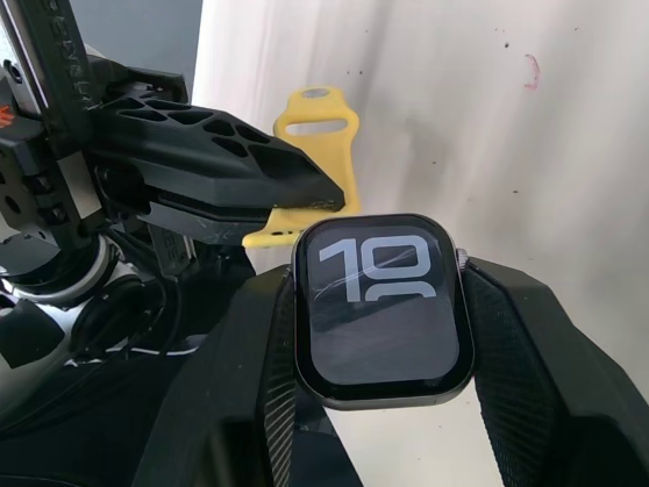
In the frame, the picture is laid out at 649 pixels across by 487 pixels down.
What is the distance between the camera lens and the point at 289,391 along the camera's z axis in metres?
0.081

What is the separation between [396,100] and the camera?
7.89 inches

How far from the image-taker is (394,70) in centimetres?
20.2

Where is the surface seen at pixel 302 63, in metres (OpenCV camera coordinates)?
(-0.014, -0.117, 0.297)

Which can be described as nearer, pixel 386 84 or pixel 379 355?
pixel 379 355

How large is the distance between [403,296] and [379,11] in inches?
6.77

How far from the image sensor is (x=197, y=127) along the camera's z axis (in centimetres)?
12.1

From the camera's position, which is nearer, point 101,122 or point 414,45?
point 101,122

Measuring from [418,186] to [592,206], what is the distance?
75 millimetres

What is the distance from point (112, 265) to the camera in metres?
0.357

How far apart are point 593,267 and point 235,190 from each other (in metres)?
0.095

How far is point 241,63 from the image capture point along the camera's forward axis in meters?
0.431

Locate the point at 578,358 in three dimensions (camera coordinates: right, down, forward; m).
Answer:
(0.035, 0.016, 0.064)

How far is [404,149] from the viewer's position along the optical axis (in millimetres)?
194

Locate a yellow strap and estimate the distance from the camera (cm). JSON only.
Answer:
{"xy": [336, 159], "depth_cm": 14.7}

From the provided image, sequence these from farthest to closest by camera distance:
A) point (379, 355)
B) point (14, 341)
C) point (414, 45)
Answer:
1. point (14, 341)
2. point (414, 45)
3. point (379, 355)

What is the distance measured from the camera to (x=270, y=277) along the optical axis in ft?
0.309

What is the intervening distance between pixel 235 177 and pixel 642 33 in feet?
0.345
